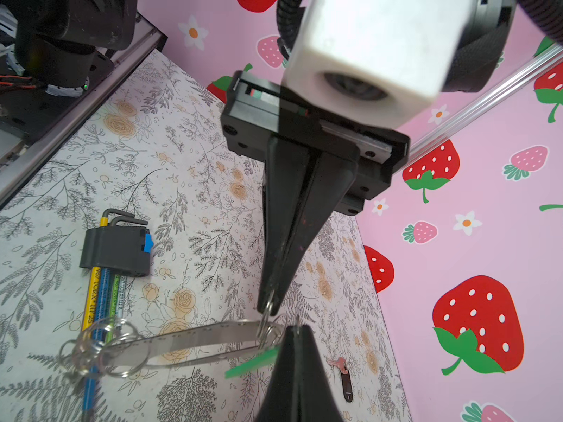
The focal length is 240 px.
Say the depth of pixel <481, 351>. About 47.6 centimeters
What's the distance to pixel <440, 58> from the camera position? About 4.4 centimeters
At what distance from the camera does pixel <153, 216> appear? About 33.1 centimeters
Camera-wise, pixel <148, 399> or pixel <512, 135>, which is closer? Pixel <148, 399>
